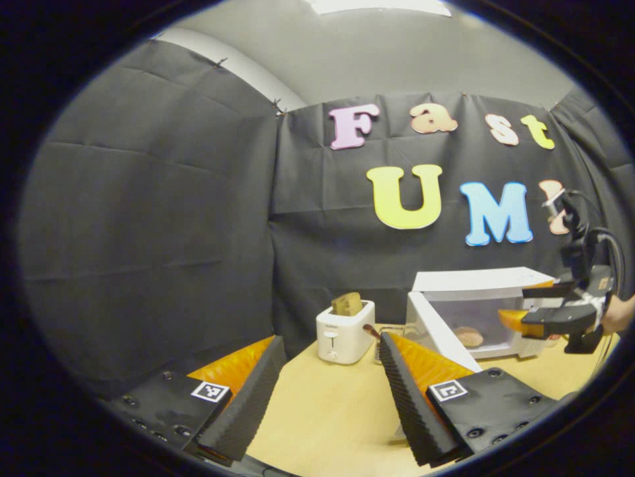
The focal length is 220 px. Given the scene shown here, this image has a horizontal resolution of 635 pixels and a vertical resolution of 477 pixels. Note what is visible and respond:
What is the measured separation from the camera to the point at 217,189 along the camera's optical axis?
78.1 centimetres

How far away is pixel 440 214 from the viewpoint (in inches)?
32.71

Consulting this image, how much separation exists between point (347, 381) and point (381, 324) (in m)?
0.405

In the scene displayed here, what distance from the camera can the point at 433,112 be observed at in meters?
0.898

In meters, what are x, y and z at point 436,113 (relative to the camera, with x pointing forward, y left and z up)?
(0.890, -0.679, 0.845)

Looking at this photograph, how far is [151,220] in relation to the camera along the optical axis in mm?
528

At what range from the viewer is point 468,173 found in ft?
2.607

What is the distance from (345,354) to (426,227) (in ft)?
2.246

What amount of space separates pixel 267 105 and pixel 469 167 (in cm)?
130.8

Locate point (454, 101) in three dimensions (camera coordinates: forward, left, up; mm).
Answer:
(838, -828, 987)

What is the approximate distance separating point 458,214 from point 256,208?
93.3cm

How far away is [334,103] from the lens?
113.4cm

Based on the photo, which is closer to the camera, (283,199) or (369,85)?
(283,199)

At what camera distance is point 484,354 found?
345 mm

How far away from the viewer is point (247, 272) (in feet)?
2.781

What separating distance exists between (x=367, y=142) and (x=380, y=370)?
115.2 centimetres

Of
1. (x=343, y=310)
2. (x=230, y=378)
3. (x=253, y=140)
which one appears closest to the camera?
(x=230, y=378)

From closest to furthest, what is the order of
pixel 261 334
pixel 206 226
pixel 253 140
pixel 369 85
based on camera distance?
pixel 206 226, pixel 261 334, pixel 253 140, pixel 369 85

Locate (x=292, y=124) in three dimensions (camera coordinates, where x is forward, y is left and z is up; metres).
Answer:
(1.183, 0.177, 0.840)

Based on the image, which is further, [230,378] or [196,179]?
[196,179]

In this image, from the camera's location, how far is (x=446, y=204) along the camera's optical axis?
0.830 m

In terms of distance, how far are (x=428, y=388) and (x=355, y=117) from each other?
1375mm
